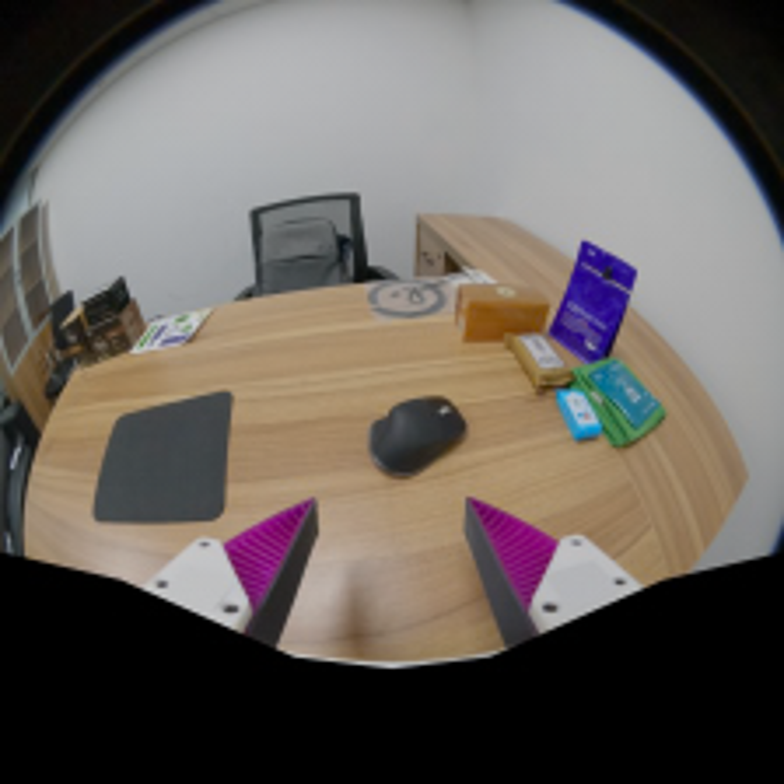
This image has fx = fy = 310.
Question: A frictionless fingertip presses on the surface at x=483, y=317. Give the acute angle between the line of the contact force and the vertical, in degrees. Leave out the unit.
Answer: 88

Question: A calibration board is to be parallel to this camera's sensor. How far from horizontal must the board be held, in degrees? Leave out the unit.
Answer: 45

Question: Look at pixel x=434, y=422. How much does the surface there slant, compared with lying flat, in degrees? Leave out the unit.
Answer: 26

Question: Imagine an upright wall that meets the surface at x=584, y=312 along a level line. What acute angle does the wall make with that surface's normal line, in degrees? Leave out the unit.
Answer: 77

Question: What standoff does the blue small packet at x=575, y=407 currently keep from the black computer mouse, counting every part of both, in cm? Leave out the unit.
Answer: 15

